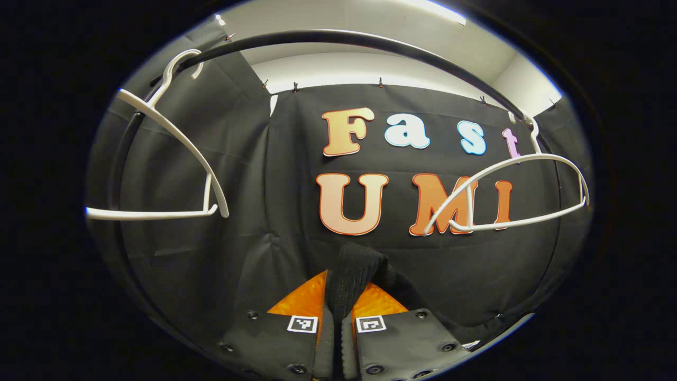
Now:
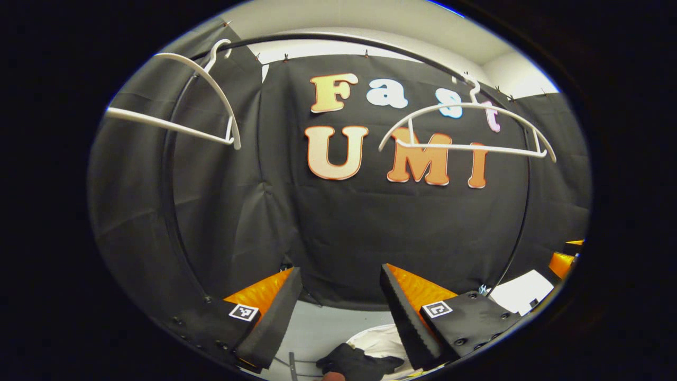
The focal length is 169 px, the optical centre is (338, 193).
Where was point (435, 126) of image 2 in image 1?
[458, 167]
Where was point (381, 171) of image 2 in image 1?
[402, 225]
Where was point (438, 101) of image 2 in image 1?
[460, 137]
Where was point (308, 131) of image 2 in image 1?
[320, 179]
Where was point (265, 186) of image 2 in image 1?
[272, 237]
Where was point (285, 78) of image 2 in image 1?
[295, 112]
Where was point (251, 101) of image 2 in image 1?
[258, 137]
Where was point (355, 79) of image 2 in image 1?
[371, 115]
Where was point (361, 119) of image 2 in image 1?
[379, 164]
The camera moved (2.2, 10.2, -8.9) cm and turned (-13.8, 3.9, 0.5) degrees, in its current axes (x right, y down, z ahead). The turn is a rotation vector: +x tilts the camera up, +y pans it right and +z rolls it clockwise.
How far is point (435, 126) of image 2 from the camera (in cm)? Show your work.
Same point in image 1: (458, 167)
Lens distortion: too large to triangulate
Depth by eye ≈ 74.2 cm
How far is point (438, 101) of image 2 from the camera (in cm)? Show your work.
Same point in image 1: (460, 137)
Lens distortion: too large to triangulate
Depth by eye ≈ 72.1 cm
